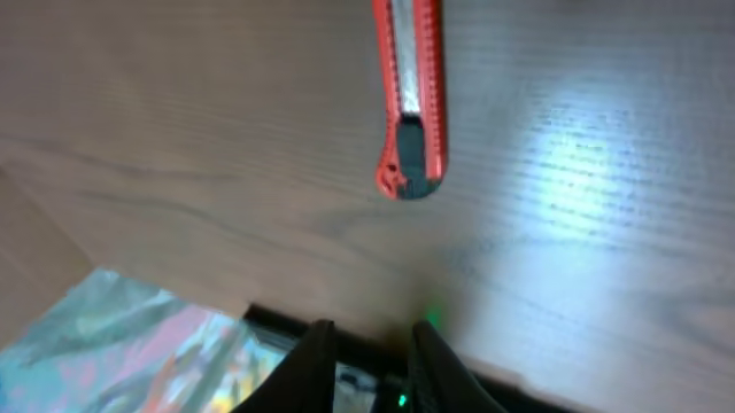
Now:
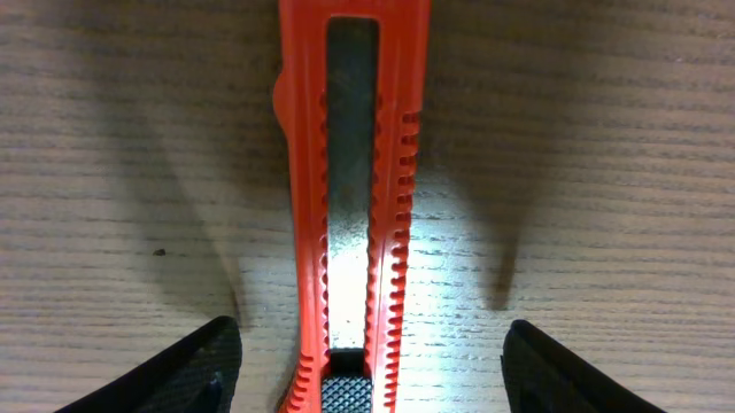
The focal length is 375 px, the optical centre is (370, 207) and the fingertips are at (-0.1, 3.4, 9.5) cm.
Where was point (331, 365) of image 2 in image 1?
[402, 119]
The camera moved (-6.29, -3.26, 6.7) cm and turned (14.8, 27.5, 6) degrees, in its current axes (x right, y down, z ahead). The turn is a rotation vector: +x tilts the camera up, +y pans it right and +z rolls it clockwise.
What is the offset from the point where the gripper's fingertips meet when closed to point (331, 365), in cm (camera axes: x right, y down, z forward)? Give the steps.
In image 1: (402, 119)
Lens distortion: small
Corrected for the turn = (402, 119) rotated by (-14.8, -27.5, -6) degrees = (210, 223)
Parallax in y = 223 - 365 = -142 px
Pixels from centre = 223 - 207 = 16 px
Depth = (focal length × move down - pixels from centre × move ahead) / parallax = (375 × (-3.26) - 16 × 6.7) / (-142) = (-1222.5 - 107.2) / (-142) = -1329.7 / (-142) = 9.4 cm
Right of the camera = (x - centre x) × depth / focal length = (331 - 370) × 9.4 / 375 = -1.0 cm
Down from the camera = (y - centre y) × depth / focal length = (365 - 207) × 9.4 / 375 = 4.0 cm
From the fingertips = (right, down, depth) - fingertips = (-1.0, 4.0, 9.4) - (-0.1, 3.4, 9.5) = (-0.9, 0.6, -0.1) cm
Between the fingers? yes
